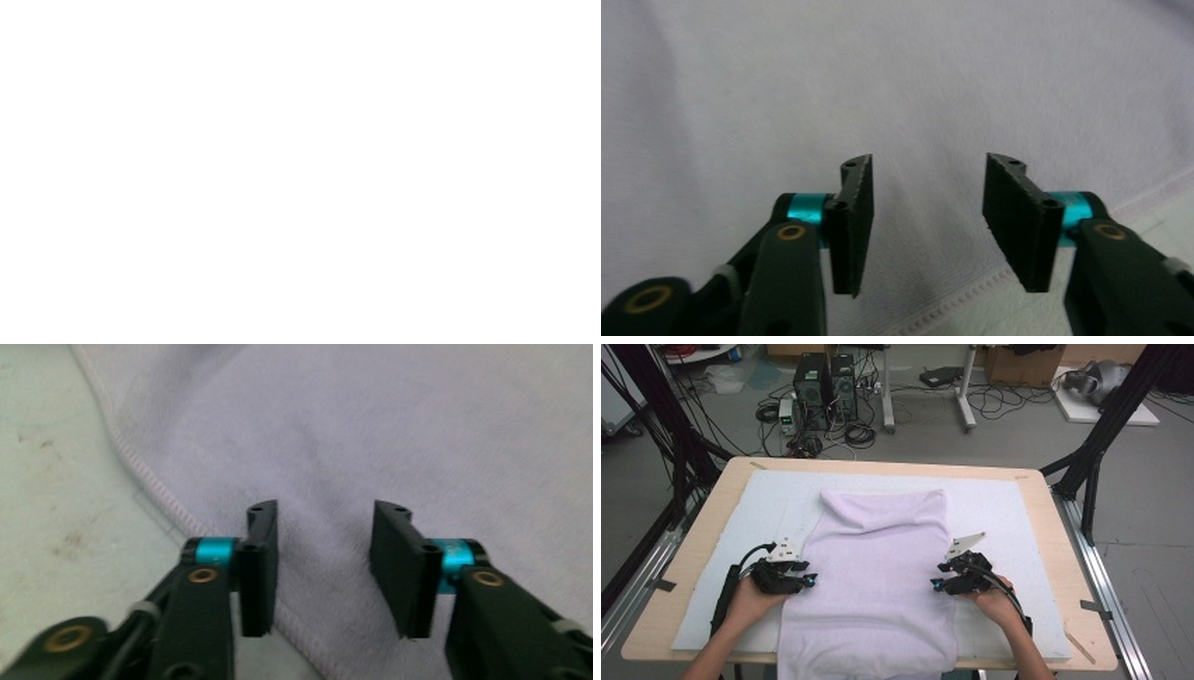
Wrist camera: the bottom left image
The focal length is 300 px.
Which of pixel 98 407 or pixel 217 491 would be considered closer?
pixel 217 491

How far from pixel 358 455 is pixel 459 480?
3.7 centimetres

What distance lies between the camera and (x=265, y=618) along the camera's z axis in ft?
0.252

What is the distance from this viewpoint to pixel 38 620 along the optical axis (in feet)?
0.343

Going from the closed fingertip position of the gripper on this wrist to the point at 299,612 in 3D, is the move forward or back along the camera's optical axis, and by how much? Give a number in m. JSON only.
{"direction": "back", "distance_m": 0.025}

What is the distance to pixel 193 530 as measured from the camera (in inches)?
3.92

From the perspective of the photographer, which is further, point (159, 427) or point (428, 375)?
point (428, 375)

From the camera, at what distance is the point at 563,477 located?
0.399ft

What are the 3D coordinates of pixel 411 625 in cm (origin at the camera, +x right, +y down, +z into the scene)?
(2.8, 2.8, 7.5)

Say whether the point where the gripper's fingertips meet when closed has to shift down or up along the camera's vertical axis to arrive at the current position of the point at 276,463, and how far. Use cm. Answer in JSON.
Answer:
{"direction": "up", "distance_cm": 2.6}

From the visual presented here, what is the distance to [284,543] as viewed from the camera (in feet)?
0.317

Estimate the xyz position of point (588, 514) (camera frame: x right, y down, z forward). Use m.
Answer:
(0.110, 0.001, 0.114)

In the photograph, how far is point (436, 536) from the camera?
0.325 ft

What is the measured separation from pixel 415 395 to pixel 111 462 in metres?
0.142

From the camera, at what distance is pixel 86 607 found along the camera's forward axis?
0.347 feet

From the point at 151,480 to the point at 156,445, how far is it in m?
0.018

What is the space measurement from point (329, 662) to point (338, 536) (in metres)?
0.038

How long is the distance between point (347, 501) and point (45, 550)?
0.379ft

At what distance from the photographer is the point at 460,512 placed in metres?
0.102

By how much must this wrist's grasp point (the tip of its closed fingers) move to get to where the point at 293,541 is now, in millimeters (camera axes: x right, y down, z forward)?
(-11, 2, -17)

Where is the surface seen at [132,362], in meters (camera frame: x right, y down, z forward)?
(-0.086, -0.078, 0.158)

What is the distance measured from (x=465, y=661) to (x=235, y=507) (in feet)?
0.250

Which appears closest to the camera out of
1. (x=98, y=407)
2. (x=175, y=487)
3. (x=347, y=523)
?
(x=347, y=523)

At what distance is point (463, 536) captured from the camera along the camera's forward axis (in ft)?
0.324

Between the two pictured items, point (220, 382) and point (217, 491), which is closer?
point (217, 491)

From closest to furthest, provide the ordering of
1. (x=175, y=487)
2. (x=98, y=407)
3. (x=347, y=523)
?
(x=347, y=523), (x=175, y=487), (x=98, y=407)

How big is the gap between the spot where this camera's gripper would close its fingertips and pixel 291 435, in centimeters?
4.1
